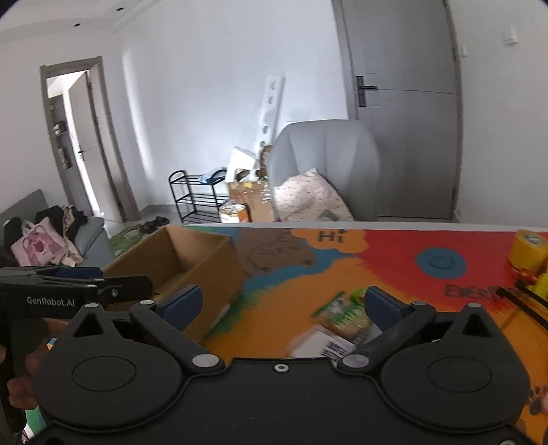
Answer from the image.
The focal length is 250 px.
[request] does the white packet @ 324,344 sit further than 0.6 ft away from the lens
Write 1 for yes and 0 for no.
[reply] 1
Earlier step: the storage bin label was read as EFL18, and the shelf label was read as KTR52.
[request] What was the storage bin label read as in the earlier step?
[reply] EFL18
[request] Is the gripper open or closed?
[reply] The gripper is open.
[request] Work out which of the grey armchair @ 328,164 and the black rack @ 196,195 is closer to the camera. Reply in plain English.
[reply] The grey armchair is closest.
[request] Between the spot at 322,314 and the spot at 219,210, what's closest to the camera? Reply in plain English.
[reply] That would be the spot at 322,314.
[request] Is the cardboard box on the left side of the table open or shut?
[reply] The cardboard box is open.
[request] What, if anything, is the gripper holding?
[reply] Nothing
